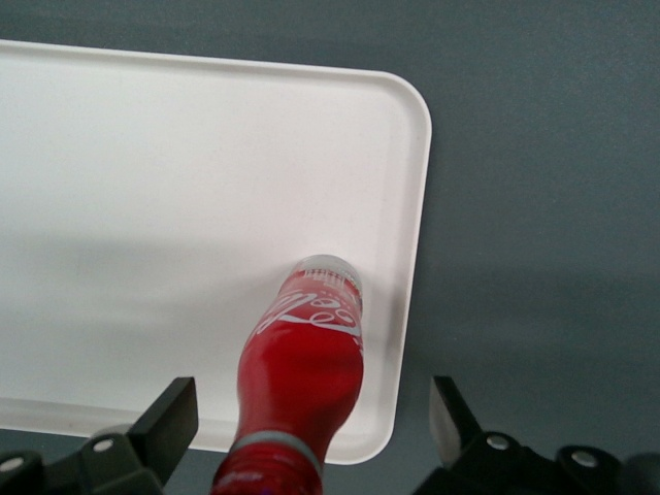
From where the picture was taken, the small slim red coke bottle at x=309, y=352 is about 15 centimeters away.
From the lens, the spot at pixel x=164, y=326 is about 28 centimeters away.
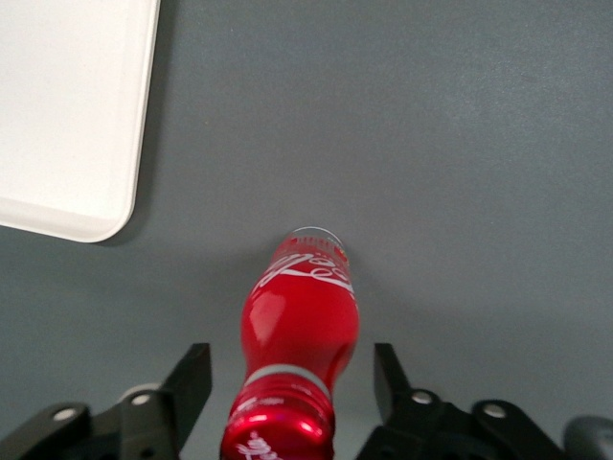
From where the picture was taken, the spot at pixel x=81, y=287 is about 28 centimeters away.
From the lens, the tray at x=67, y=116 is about 25 centimeters away.
